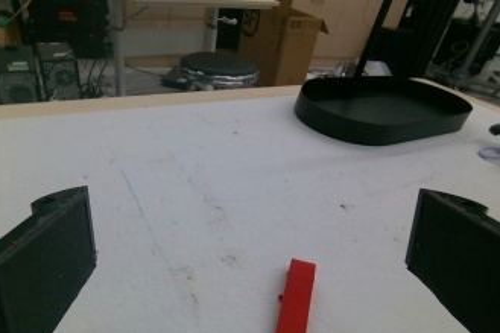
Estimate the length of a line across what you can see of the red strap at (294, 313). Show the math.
True size ≈ 1.6 cm
Edges: (280, 311), (307, 315)
Apparent size = √((307 − 280)² + (315 − 311)²) = 27 px
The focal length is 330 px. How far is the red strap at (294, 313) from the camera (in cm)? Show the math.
Distance = focal length × true size / apparent size = 330 × 1.6 / 27 = 19.6 cm
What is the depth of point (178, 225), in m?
0.249
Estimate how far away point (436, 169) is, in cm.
38.1
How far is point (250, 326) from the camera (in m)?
0.190
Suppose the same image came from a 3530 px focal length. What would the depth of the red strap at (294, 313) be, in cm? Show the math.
Distance = focal length × true size / apparent size = 3530 × 1.6 / 27 = 209.2 cm
